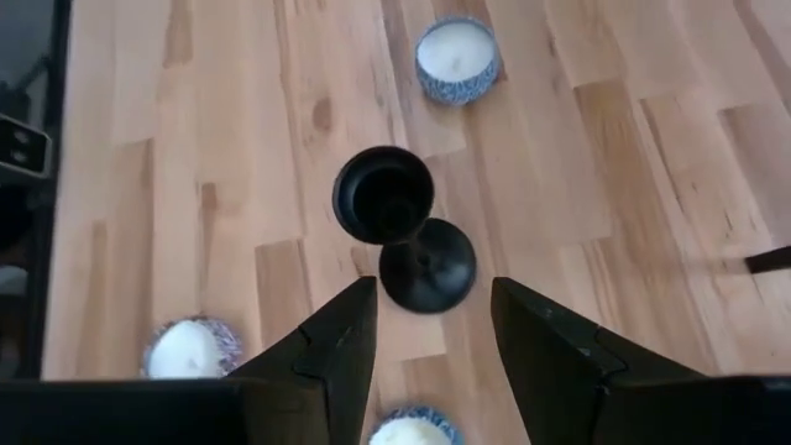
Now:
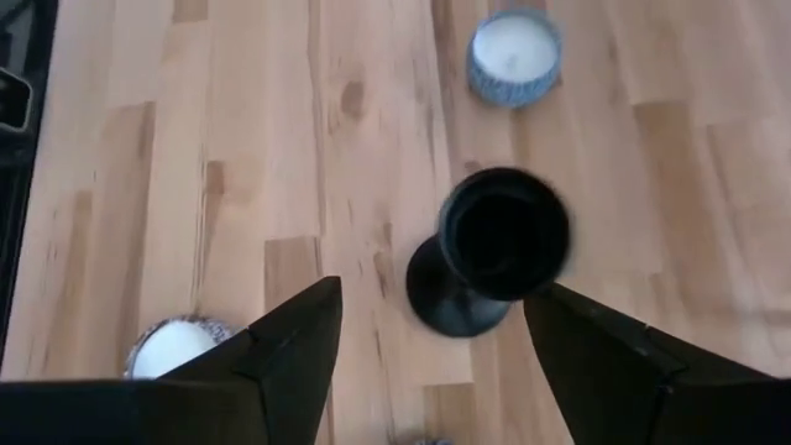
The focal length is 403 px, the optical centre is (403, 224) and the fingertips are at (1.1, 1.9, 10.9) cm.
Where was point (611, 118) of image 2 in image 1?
[554, 102]
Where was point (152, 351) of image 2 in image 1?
[165, 350]
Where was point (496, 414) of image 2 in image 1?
[470, 380]
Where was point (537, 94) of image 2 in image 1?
[479, 89]
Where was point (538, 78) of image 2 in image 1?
[477, 74]
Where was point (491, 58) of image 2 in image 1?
[436, 63]
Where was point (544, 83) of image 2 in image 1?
[484, 78]
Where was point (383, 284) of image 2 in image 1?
[361, 274]
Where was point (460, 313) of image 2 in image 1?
[428, 290]
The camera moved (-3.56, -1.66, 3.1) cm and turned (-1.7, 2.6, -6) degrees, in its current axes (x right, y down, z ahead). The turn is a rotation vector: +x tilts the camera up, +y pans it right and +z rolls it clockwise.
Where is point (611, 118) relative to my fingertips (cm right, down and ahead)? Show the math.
Match in image 1: (554, 102)
Lens distortion: small
Without the rotation = (554, 102) rotated by (1.7, -2.6, 6) degrees = (547, 106)
Shift in x = 547 - 611 = -64 px
Pixels from centre = 547 - 403 = 144 px
Depth = (focal length * move right - pixels from centre * move ahead) / shift = (403 * (-3.56) - 144 * 3.1) / (-64) = (-1434.68 - 446.4) / (-64) = -1881.08 / (-64) = 29.4 cm
Right of the camera = (x - centre x) * depth / focal length = (611 - 403) * 29.4 / 403 = 15.2 cm
Down from the camera = (y - centre y) * depth / focal length = (118 - 224) * 29.4 / 403 = -7.7 cm
From the fingertips = (right, down, depth) - fingertips = (15.2, -7.7, 29.4) - (1.1, 1.9, 10.9) = (14.1, -9.6, 18.5) cm
If I closed now, would that point be between the fingertips? no
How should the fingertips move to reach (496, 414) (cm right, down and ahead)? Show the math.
Match in image 1: (470, 380)
Lens distortion: small
Without the rotation = (470, 380) rotated by (1.7, -2.6, 6) degrees = (435, 371)
Shift in x = 435 - 496 = -61 px
Pixels from centre = 435 - 403 = 32 px
Depth = (focal length * move right - pixels from centre * move ahead) / shift = (403 * (-3.56) - 32 * 3.1) / (-61) = (-1434.68 - 99.2) / (-61) = -1533.88 / (-61) = 25.1 cm
Right of the camera: about 5.8 cm
Down from the camera: about 12.0 cm
From the fingertips = (right, down, depth) - fingertips = (5.8, 12.0, 25.1) - (1.1, 1.9, 10.9) = (4.7, 10.1, 14.2) cm
If I closed now, would that point be between the fingertips? no
